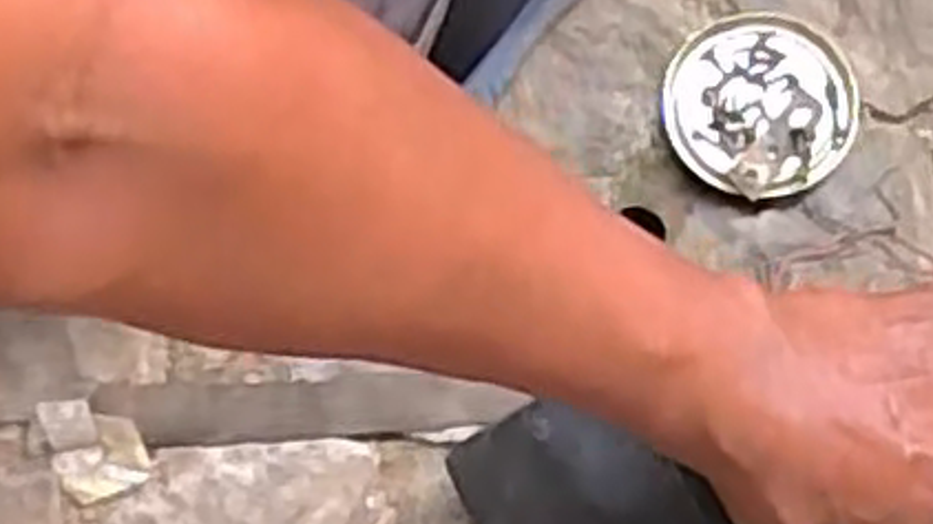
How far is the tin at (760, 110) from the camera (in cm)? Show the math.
Edge pixels: (660, 110), (862, 110)
True size ≈ 11.3 cm
Size in the image = 862 - 660 = 202 px
Focal length ≈ 1430 px
Depth = focal length × true size / size in the image = 1430 × 11.3 / 202 = 80.0 cm
